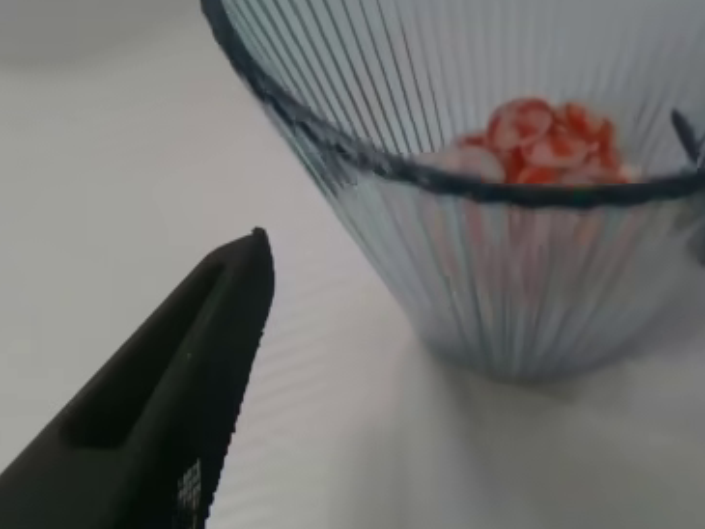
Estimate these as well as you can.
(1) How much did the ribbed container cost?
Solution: I can't tell the price of the ribbed container from a photo.
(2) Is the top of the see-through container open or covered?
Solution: Open
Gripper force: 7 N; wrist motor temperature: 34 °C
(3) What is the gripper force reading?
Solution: 7 N
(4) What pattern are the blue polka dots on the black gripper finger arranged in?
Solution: The black gripper finger has no blue polka dots; it is plain black.
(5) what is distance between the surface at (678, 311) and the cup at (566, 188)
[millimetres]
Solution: Measured in 3D, the distance from the surface at (678, 311) to the cup at (566, 188) is 121 mm.
